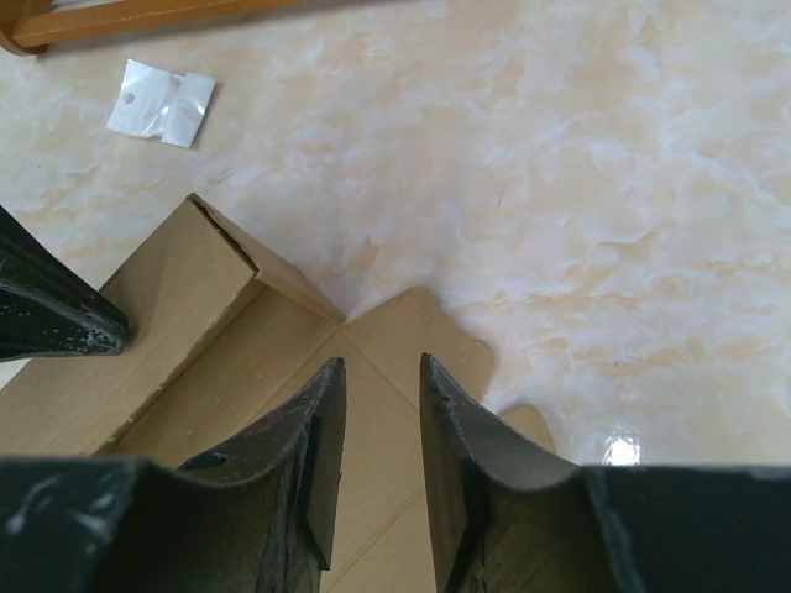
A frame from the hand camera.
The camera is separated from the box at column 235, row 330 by 0.277 m.
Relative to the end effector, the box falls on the left.
